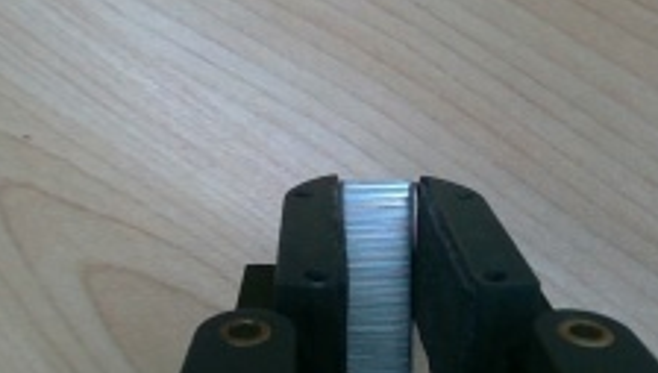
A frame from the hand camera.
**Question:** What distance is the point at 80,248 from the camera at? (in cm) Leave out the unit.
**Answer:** 13.4

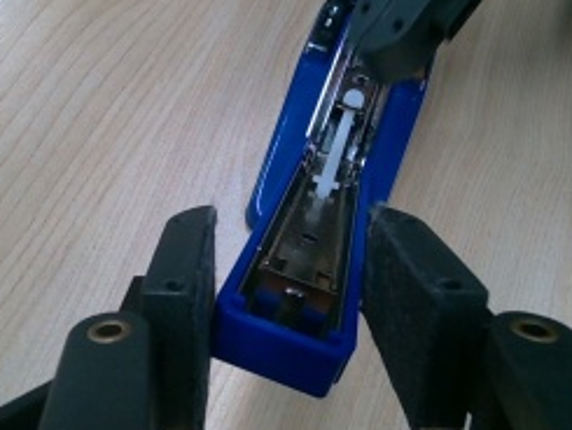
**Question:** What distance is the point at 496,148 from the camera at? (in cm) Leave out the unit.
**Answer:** 22.9

